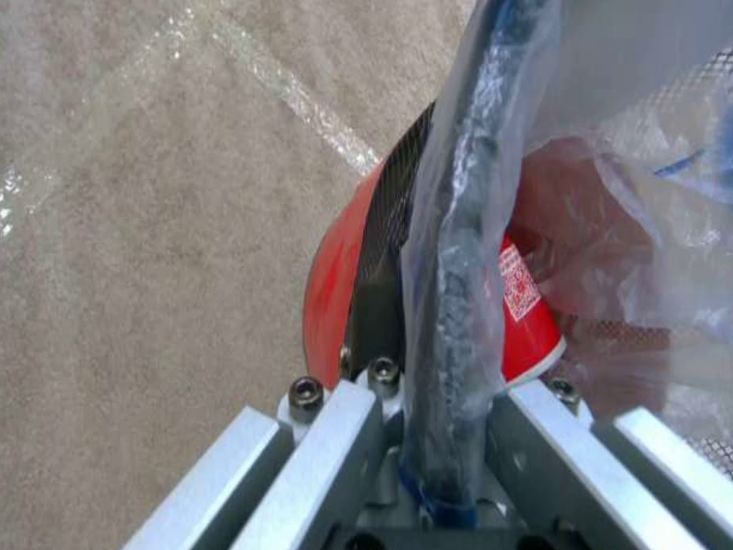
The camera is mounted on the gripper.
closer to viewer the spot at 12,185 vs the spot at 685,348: spot at 685,348
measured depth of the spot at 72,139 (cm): 42.2
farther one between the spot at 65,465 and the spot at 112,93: spot at 112,93
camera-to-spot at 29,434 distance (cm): 33.9
